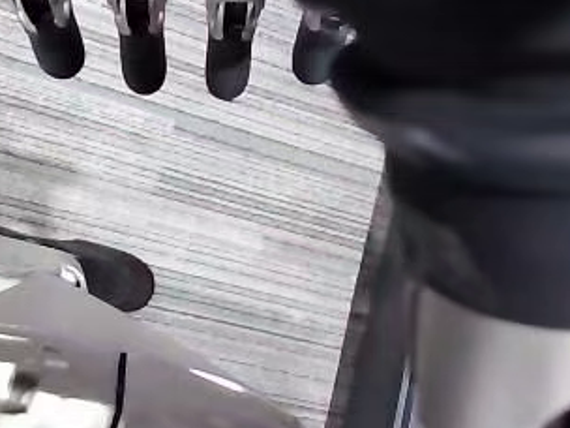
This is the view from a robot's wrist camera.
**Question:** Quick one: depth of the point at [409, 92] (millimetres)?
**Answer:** 64 millimetres

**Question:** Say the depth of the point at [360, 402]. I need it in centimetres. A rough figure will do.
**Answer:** 62 centimetres

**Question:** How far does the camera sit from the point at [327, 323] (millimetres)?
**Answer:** 654 millimetres

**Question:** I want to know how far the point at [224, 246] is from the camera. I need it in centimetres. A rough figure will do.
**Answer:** 61 centimetres

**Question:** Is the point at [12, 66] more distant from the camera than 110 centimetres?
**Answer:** No

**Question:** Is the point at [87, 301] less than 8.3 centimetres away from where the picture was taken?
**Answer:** No

